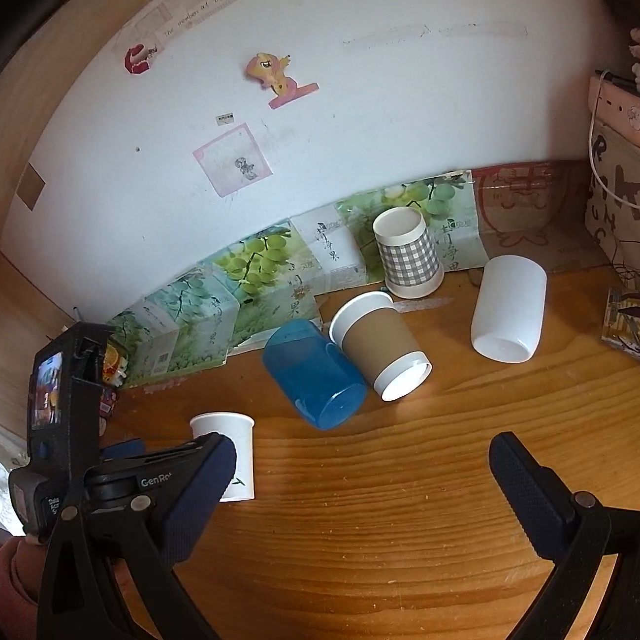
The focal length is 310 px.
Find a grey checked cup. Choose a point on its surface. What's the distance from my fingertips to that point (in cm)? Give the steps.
Where the fingertips would meet: pixel (366, 431), depth ≈ 12.9 cm
Grey checked cup: pixel (408, 253), depth ≈ 29.0 cm
Forward = object depth - fingertip depth = 29.0 - 12.9 = 16.1 cm
Right of the fingertips ≈ 4.3 cm
Down from the fingertips ≈ -12.9 cm
Total distance = √(forward² + right² + down²) = √(16.1² + 4.3² + (-12.9)²) = 21.1 cm
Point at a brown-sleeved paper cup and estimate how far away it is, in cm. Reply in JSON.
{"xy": [381, 352], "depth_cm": 25.3}
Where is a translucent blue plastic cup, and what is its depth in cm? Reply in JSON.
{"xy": [317, 376], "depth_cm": 26.6}
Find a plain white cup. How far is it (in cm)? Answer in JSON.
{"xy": [506, 309], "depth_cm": 23.6}
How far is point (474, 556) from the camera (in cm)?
19.0
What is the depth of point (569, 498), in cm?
6.5
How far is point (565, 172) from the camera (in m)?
0.259
